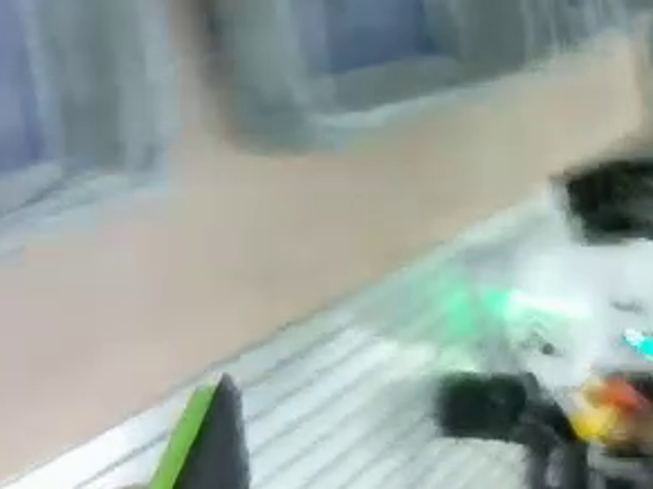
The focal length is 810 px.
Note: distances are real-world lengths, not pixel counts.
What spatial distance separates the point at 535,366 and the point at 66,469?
0.637 meters

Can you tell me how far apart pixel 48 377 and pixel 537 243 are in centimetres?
77.5

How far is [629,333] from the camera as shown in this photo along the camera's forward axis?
3.087 feet

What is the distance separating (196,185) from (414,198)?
21.8 centimetres

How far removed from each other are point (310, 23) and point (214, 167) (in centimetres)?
13.2

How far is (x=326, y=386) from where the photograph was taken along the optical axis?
0.786 m

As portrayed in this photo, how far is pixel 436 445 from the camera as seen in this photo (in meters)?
0.911

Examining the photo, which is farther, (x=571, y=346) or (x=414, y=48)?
(x=571, y=346)

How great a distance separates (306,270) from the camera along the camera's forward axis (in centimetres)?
56.6

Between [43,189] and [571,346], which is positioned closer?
[43,189]

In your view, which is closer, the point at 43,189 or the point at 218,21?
the point at 43,189

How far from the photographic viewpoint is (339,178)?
59.2 centimetres

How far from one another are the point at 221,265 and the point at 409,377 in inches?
16.53

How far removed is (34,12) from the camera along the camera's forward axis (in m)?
0.409

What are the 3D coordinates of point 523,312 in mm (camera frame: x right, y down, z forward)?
(244, 86, 991)

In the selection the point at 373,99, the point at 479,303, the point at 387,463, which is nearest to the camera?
the point at 373,99

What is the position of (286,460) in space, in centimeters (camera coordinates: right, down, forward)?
(-4.0, 20.0, 74.1)

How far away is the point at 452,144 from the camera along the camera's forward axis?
695 millimetres

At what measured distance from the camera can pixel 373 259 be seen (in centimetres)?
61.8

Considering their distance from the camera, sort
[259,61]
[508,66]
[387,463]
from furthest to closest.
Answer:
[387,463] → [508,66] → [259,61]

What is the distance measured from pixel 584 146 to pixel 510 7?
284 mm

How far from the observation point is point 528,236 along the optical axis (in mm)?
1060

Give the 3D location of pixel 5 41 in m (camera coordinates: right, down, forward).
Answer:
(-0.170, -0.103, 0.397)
